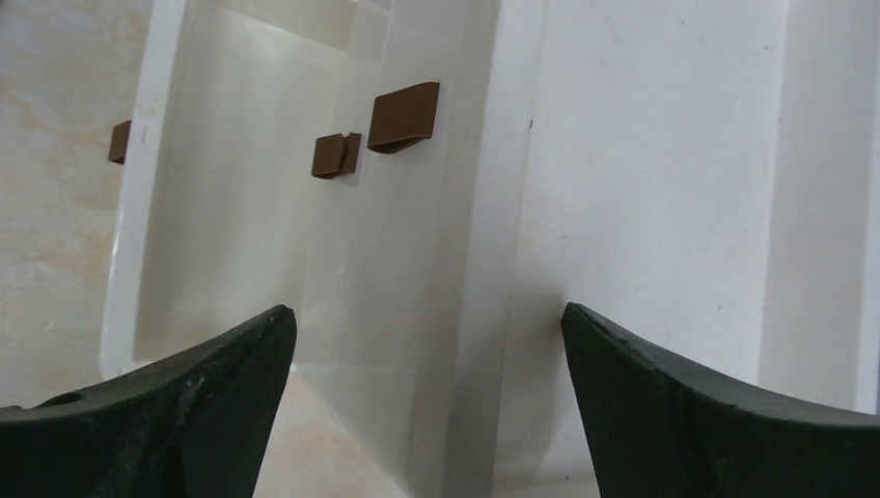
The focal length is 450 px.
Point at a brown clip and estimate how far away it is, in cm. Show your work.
Position in the image: (405, 109)
Opposite edges: (398, 150), (408, 88)
Apparent span = sqrt((408 - 398)**2 + (150 - 88)**2) = 63 px
Real span ~ 2.3 cm
Depth = focal length * real span / apparent span = 450 * 2.3 / 63 = 16.4 cm
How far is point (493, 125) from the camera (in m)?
0.127
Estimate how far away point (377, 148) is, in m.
0.178
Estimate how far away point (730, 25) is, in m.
0.206
